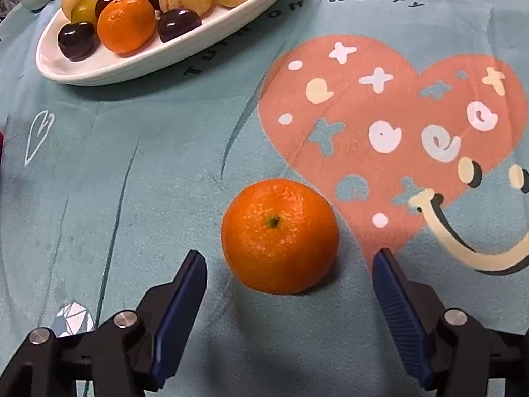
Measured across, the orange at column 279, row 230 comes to 4.2 centimetres.
